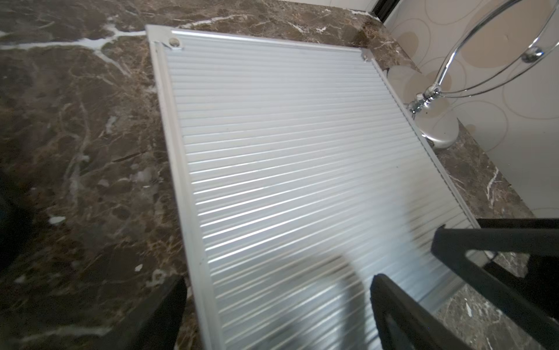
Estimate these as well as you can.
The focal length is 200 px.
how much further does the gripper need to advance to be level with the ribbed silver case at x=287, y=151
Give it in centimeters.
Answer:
5.2 cm
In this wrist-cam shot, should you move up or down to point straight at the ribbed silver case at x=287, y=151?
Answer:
up
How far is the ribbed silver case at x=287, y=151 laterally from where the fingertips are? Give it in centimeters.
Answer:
right: 0.6 cm
